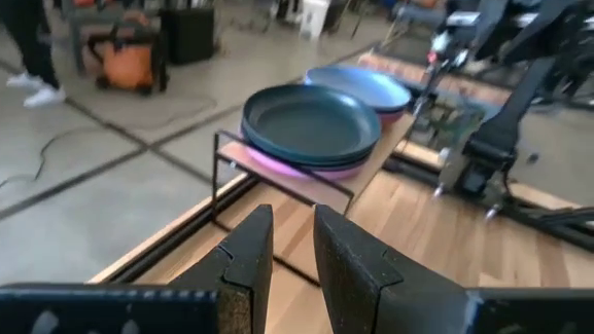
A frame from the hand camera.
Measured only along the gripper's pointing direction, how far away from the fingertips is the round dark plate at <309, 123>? around 39 centimeters
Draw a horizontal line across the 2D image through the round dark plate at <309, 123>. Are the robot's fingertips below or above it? below
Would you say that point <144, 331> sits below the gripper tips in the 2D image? yes
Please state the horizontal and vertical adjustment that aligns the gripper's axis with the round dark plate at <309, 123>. right by 5 centimeters, down by 6 centimeters
